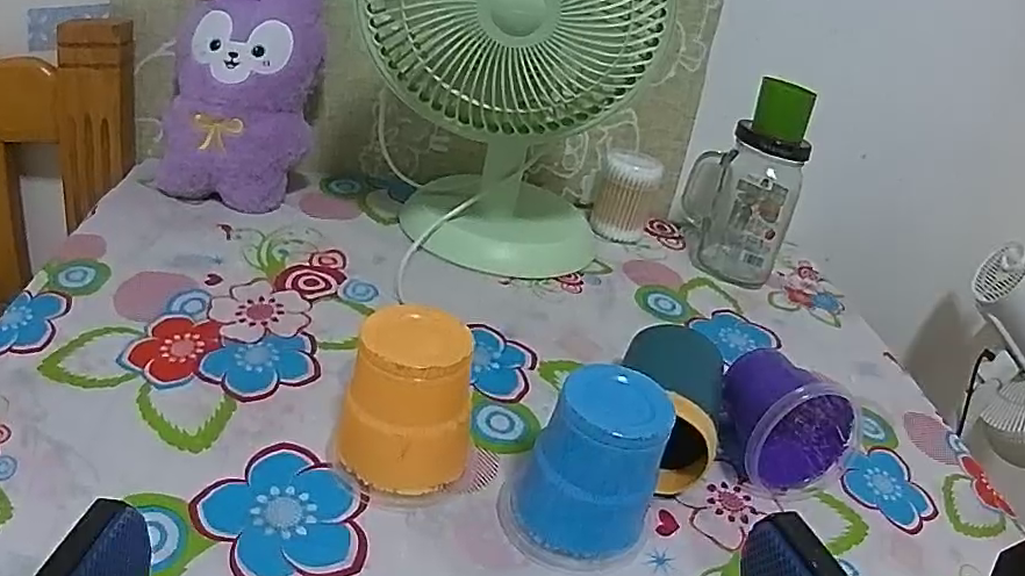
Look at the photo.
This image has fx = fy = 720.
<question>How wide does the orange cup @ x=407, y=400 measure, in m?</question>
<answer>0.060 m</answer>
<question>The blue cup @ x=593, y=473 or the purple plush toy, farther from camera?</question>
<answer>the purple plush toy</answer>
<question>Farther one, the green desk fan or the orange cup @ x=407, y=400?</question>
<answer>the green desk fan</answer>
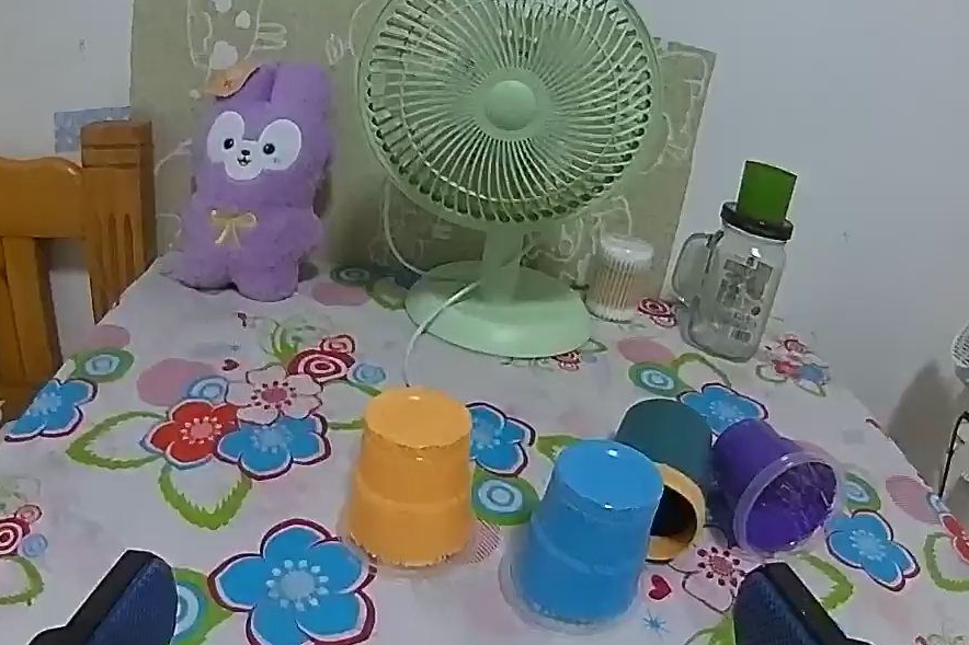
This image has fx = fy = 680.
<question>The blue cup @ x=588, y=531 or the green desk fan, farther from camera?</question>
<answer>the green desk fan</answer>
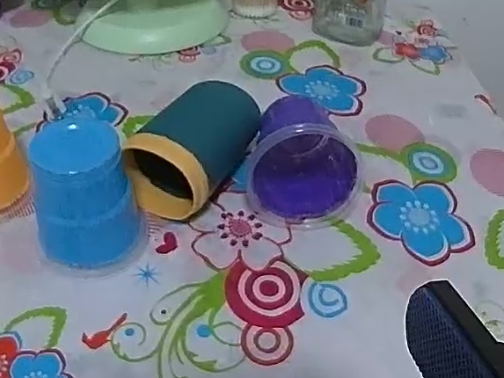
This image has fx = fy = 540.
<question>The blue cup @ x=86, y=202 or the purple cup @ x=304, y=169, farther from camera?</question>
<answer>the purple cup</answer>
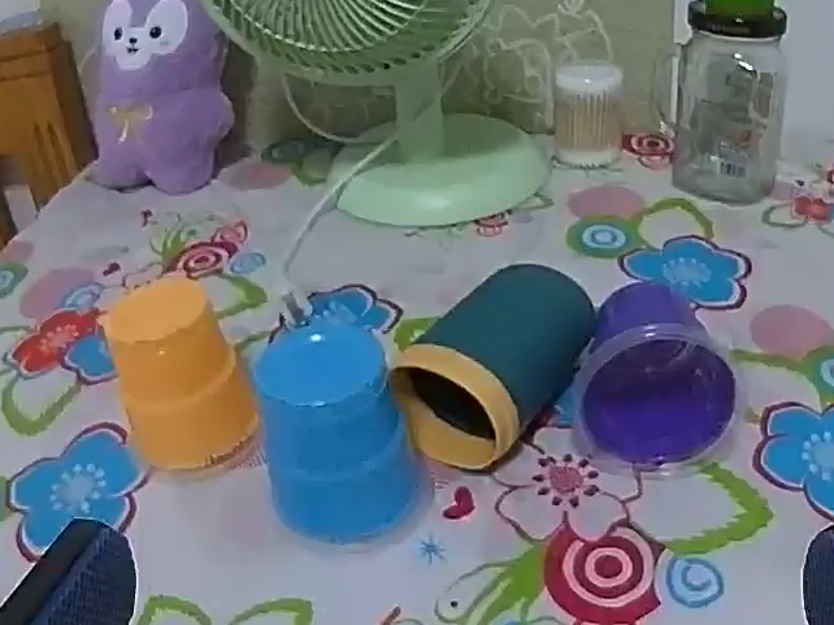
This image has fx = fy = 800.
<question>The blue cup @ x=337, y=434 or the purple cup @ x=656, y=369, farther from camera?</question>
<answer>the purple cup</answer>
